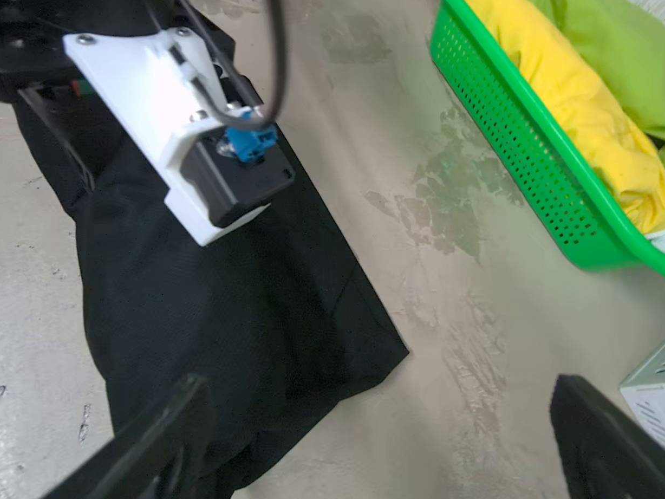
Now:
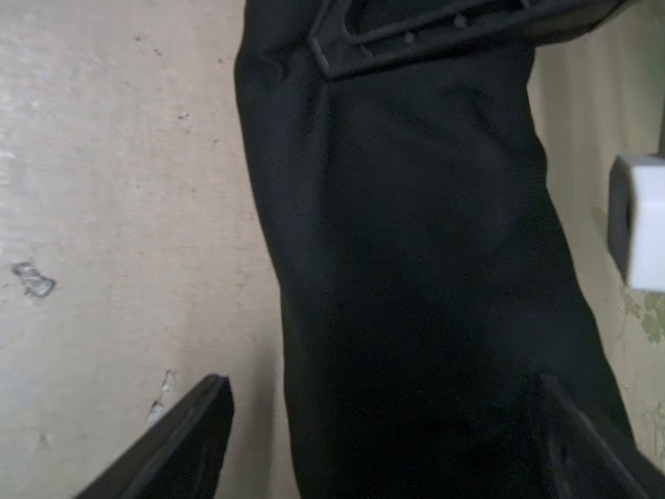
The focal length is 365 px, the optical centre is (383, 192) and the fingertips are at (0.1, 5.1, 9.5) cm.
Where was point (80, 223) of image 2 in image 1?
[11, 351]
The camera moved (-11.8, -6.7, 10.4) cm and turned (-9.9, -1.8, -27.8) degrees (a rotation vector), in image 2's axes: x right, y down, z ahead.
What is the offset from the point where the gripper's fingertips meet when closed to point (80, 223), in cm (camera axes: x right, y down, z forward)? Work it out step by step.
Same point in image 1: (11, 351)
Lens distortion: small, but non-square pixels can throw off triangulation
Depth ≈ 11.4 cm
Right of the camera = (x - centre x) × depth / focal length = (80 - 383) × 11.4 / 365 = -9.5 cm
Down from the camera = (y - centre y) × depth / focal length = (223 - 192) × 11.4 / 365 = 1.0 cm
From the fingertips = (right, down, depth) - fingertips = (-9.5, 1.0, 11.4) - (0.1, 5.1, 9.5) = (-9.6, -4.1, 1.9) cm
Would closing now pinch that exact spot? no
